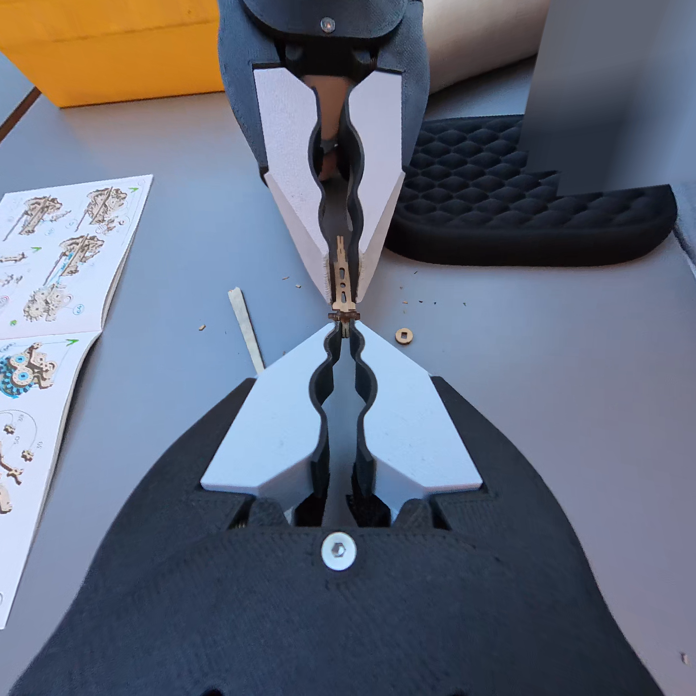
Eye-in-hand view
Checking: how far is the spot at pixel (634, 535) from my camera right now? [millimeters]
124
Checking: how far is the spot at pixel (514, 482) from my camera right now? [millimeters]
64
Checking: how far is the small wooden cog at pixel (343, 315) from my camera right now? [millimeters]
142
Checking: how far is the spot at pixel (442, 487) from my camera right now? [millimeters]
64
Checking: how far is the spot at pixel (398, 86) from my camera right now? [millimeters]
132
